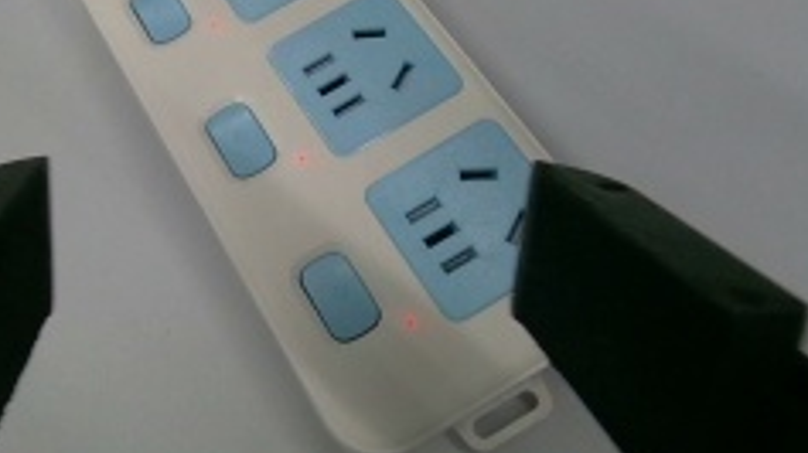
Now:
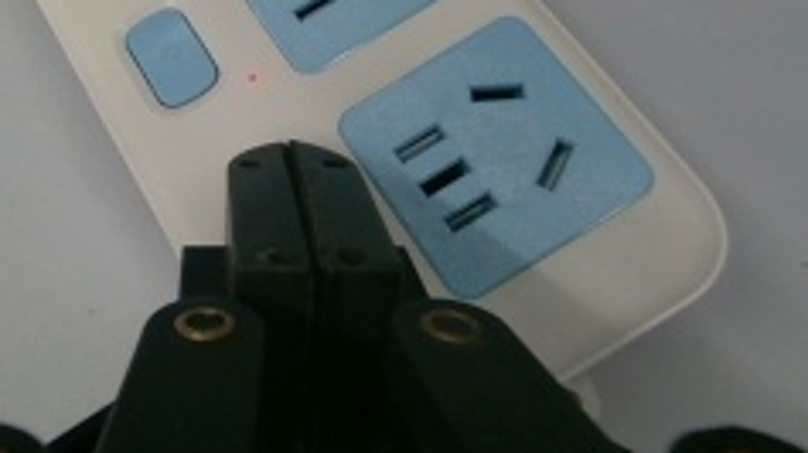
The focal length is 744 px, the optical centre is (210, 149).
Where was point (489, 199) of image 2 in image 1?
[472, 250]
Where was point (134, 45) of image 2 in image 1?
[212, 130]
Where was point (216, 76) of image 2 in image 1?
[274, 156]
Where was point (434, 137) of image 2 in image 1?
[433, 206]
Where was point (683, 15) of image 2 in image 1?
[618, 113]
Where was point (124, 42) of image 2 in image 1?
[204, 127]
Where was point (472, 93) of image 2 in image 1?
[460, 174]
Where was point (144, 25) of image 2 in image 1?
[220, 115]
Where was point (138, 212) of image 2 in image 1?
[204, 254]
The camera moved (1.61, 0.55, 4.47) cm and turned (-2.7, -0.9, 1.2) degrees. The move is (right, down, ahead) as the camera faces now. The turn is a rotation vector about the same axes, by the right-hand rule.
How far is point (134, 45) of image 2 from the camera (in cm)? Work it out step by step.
Match in image 1: (212, 130)
Lens distortion: small
Corrected for the turn = (212, 130) rotated by (2.7, 0.9, -1.2) degrees = (223, 95)
Disparity in x = 223 - 134 = 89 px
Pixels from centre = 223 - 210 = 13 px
Depth = (focal length × move right - pixels from centre × move ahead) / disparity = (744 × 1.61 - 13 × 4.47) / 89 = (1197.84 - 58.11) / 89 = 1139.73 / 89 = 12.8 cm
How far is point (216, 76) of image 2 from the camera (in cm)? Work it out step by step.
Match in image 1: (274, 156)
Lens distortion: small
Corrected for the turn = (274, 156) rotated by (2.7, 0.9, -1.2) degrees = (286, 119)
Disparity in x = 286 - 216 = 70 px
Pixels from centre = 286 - 210 = 76 px
Depth = (focal length × move right - pixels from centre × move ahead) / disparity = (744 × 1.61 - 76 × 4.47) / 70 = (1197.84 - 339.72) / 70 = 858.12 / 70 = 12.3 cm
